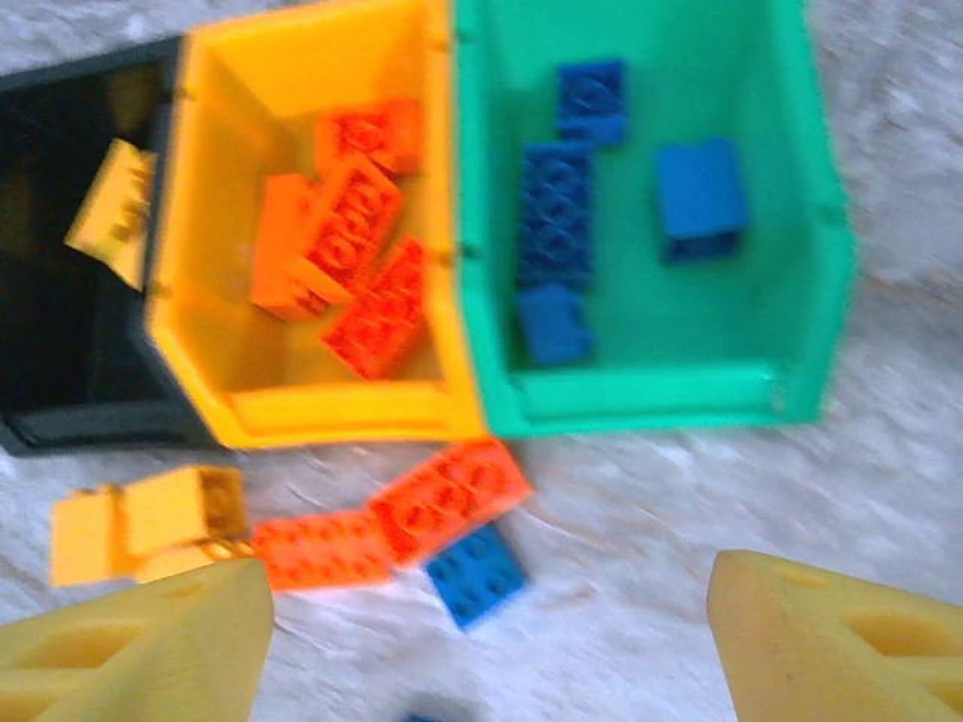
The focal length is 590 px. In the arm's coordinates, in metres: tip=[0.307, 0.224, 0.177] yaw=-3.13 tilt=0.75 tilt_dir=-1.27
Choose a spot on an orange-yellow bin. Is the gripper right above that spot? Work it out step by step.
Orange-yellow bin: at (331, 409)
Spot straight below the gripper: (591, 546)
Offset right in the picture ≈ -0.096 m
Offset up in the picture ≈ 0.056 m
Picture right, in the arm's axes = (cos(yaw), sin(yaw)) = (cos(-3.13), sin(-3.13)) = (-1.000, -0.012)
Picture up, in the arm's axes = (-sin(yaw), cos(yaw)) = (0.012, -1.000)
Move = offset right × picture right + offset up × picture up = -0.096 × (-1.000, -0.012) + 0.056 × (0.012, -1.000) = (0.097, -0.055) m
Goal = tip + move = (0.307, 0.224) + (0.097, -0.055) = (0.404, 0.169) m
Length of the move = √(0.097² + (-0.055)²) = 0.112 m
Lined up (within 0.02 m)? 0.112 ≥ 0.02, so no
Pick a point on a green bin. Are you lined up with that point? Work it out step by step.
Green bin: at (647, 394)
Spot straight below the gripper: (591, 546)
Offset right in the picture ≈ 0.029 m
Offset up in the picture ≈ 0.054 m
Picture right, in the arm's axes = (cos(yaw), sin(yaw)) = (cos(-3.13), sin(-3.13)) = (-1.000, -0.012)
Picture up, in the arm's axes = (-sin(yaw), cos(yaw)) = (0.012, -1.000)
Move = offset right × picture right + offset up × picture up = 0.029 × (-1.000, -0.012) + 0.054 × (0.012, -1.000) = (-0.028, -0.054) m
Goal = tip + move = (0.307, 0.224) + (-0.028, -0.054) = (0.279, 0.170) m
Length of the move = √((-0.028)² + (-0.054)²) = 0.061 m
Lined up (within 0.02 m)? 0.061 ≥ 0.02, so no
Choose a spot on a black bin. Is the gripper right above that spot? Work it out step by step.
Black bin: at (60, 361)
Spot straight below the gripper: (591, 546)
Offset right in the picture ≈ -0.266 m
Offset up in the picture ≈ 0.095 m
Picture right, in the arm's axes = (cos(yaw), sin(yaw)) = (cos(-3.13), sin(-3.13)) = (-1.000, -0.012)
Picture up, in the arm's axes = (-sin(yaw), cos(yaw)) = (0.012, -1.000)
Move = offset right × picture right + offset up × picture up = -0.266 × (-1.000, -0.012) + 0.095 × (0.012, -1.000) = (0.267, -0.092) m
Goal = tip + move = (0.307, 0.224) + (0.267, -0.092) = (0.574, 0.132) m
Length of the move = √(0.267² + (-0.092)²) = 0.282 m
Lined up (within 0.02 m)? 0.282 ≥ 0.02, so no
